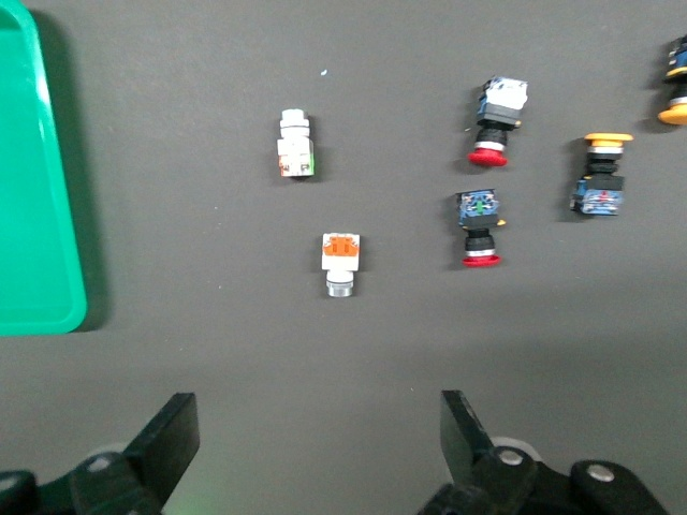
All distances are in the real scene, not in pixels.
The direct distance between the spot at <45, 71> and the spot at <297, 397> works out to 41.7 cm.
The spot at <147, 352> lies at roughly 47.5 cm from the camera.
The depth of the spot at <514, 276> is 44.6 cm.
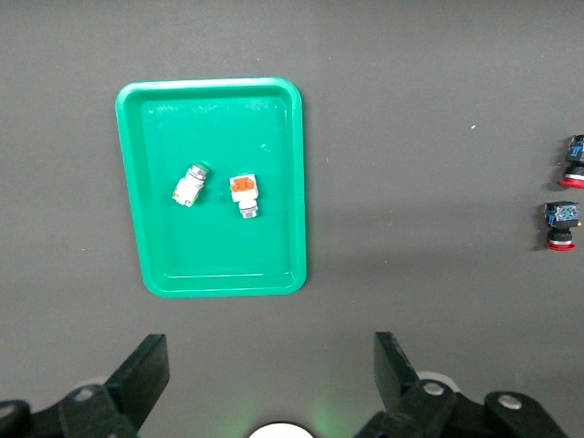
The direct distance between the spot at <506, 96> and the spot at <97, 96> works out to 60.9 cm.
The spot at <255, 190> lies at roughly 52.8 cm from the camera.
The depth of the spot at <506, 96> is 52.4 cm.
